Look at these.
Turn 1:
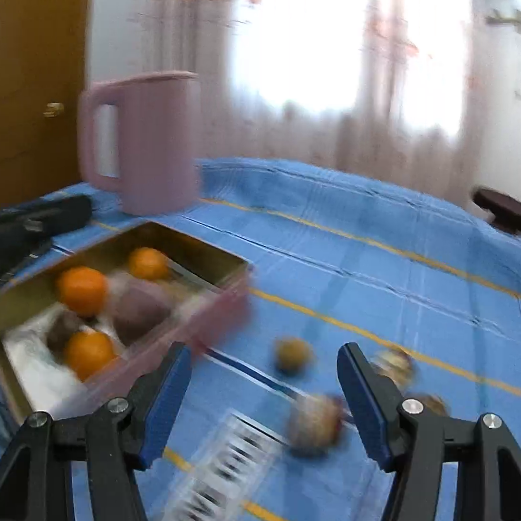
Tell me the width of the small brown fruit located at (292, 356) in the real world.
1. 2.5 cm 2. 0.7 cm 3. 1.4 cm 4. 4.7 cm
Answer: 1
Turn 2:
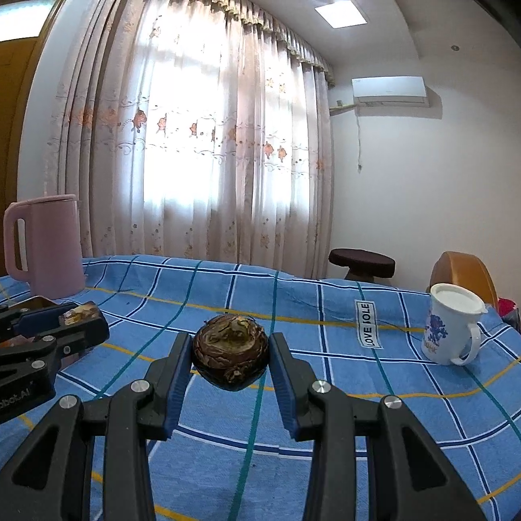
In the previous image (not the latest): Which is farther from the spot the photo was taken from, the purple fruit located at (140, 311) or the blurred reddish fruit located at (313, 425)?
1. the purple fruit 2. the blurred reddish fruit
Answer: 1
